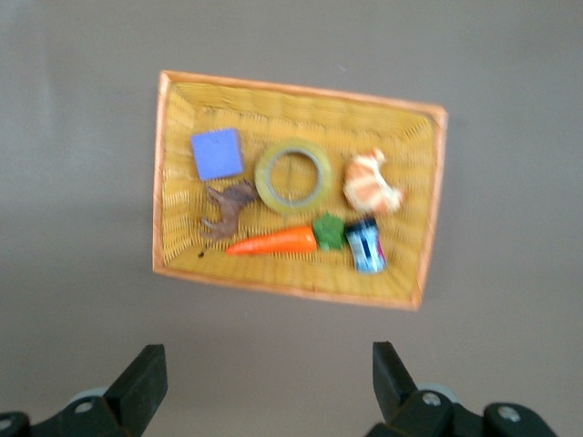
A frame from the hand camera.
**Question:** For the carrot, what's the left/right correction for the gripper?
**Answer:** Right 2 cm

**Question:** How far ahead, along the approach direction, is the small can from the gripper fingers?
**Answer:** 35 cm

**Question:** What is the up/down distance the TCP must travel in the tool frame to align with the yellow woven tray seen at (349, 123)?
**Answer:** Up 16 cm

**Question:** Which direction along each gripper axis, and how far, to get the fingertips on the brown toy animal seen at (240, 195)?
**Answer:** Left 7 cm; up 5 cm; forward 38 cm

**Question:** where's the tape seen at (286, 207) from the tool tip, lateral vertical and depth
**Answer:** Right 0 cm; up 4 cm; forward 37 cm

